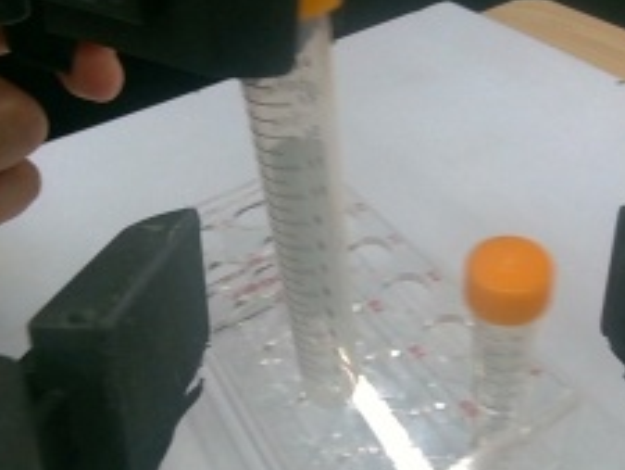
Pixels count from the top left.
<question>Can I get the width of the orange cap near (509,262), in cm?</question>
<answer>It measures about 2cm.</answer>
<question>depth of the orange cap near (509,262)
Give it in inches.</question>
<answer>6in or so.</answer>
